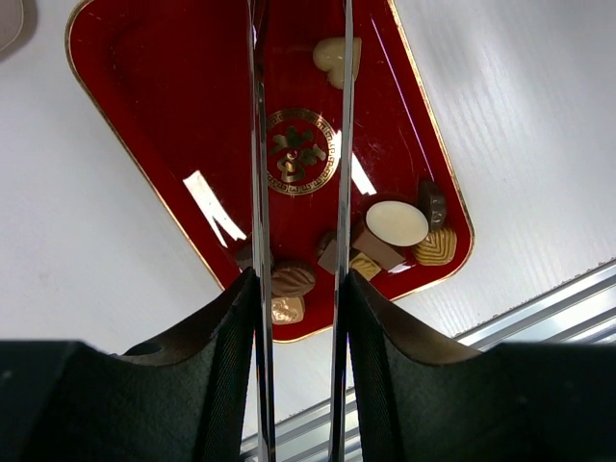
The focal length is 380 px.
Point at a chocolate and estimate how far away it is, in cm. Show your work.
Position in the image: (430, 202)
Endpoints: (432, 181), (432, 231)
Size in pixels = 231 - 181 = 50 px
Actual size: about 3.2 cm
Depth = focal length * actual size / size in pixels = 380 * 3.2 / 50 = 24.3 cm
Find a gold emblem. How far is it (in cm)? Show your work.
Position in the image: (302, 153)
Endpoints: (303, 109), (303, 194)
Size in pixels = 194 - 109 = 85 px
Actual size: about 5.4 cm
Depth = focal length * actual size / size in pixels = 380 * 5.4 / 85 = 24.1 cm
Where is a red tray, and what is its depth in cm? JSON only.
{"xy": [161, 64], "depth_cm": 21.6}
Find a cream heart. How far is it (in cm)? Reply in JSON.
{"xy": [328, 55], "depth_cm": 20.7}
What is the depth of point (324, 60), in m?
0.209
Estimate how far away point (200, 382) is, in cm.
6.0
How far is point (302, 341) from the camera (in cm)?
30.0
